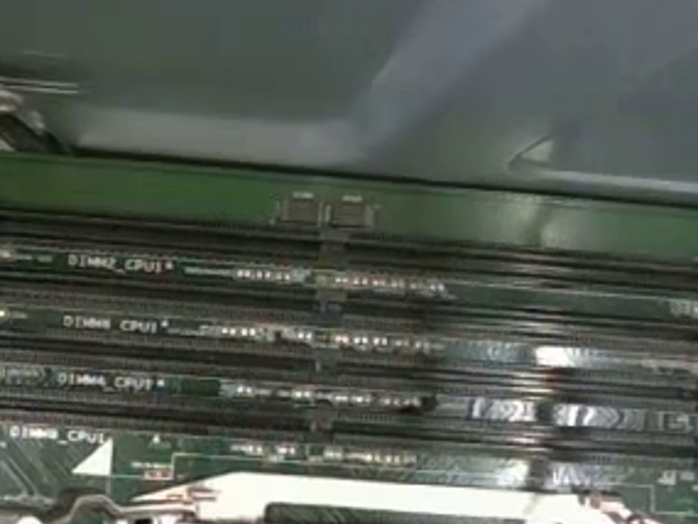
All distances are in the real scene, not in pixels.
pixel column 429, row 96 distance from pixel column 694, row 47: 3 cm
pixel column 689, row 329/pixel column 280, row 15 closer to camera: Pixel column 280, row 15
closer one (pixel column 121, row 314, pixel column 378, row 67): Pixel column 378, row 67
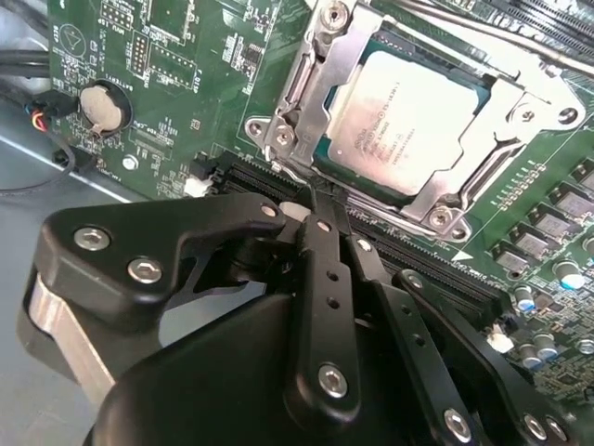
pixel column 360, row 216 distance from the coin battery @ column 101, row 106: 12 cm
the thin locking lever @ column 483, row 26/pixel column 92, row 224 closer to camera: Pixel column 92, row 224
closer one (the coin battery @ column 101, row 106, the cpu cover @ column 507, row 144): The cpu cover
